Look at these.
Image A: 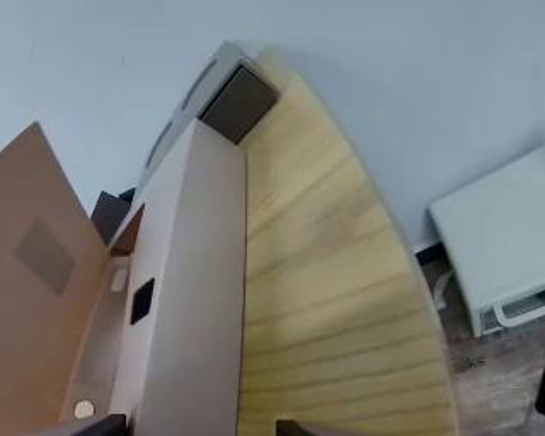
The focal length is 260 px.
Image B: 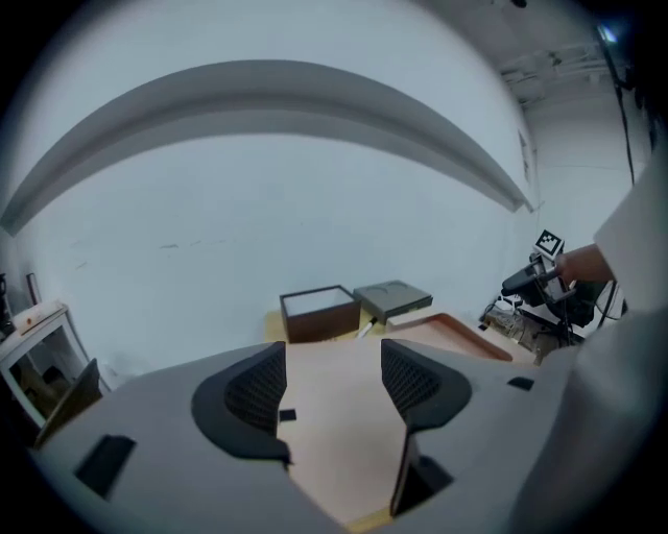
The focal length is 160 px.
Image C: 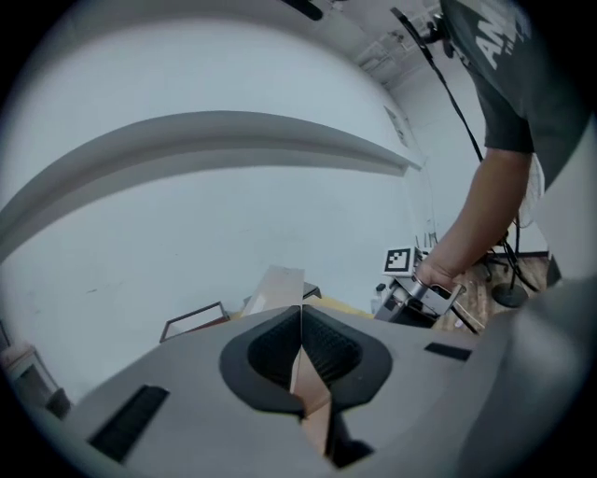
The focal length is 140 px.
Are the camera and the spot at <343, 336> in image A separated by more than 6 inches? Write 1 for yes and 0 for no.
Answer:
0
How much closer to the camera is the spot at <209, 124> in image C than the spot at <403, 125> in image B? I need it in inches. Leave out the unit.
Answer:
4.7
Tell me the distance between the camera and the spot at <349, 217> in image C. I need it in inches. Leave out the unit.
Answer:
33.6
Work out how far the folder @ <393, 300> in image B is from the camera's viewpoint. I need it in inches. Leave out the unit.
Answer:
20.3
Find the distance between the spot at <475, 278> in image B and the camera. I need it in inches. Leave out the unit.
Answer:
38.4
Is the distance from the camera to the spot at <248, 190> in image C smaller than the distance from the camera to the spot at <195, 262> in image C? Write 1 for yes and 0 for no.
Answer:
0
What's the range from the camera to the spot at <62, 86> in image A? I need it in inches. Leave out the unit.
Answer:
13.5
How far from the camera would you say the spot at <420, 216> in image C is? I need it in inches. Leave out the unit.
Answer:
60.4
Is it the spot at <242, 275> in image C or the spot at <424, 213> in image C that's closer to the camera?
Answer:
spot at <242, 275> in image C
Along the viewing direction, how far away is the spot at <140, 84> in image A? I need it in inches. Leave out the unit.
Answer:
14.8
